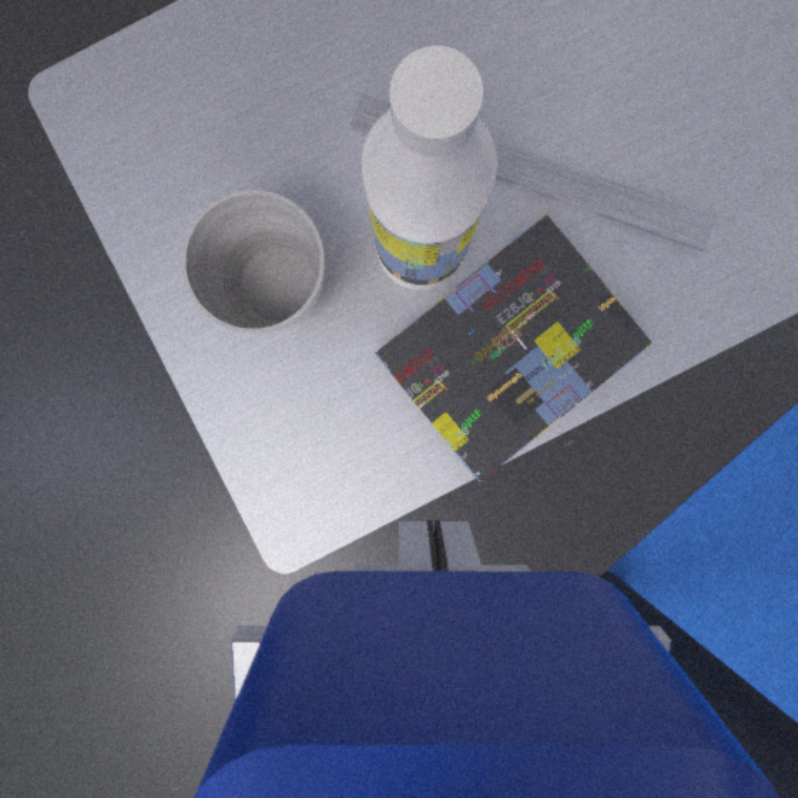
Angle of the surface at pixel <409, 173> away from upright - 24°
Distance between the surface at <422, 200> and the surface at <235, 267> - 6.5 inches
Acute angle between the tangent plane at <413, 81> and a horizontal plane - 0°
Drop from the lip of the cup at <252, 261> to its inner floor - 2.2 inches
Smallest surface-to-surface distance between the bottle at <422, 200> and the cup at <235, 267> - 1.1 inches
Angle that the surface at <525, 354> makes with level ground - 0°
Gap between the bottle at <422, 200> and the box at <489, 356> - 0.3 inches
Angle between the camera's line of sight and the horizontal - 89°
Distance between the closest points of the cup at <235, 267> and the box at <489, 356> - 1.8 inches
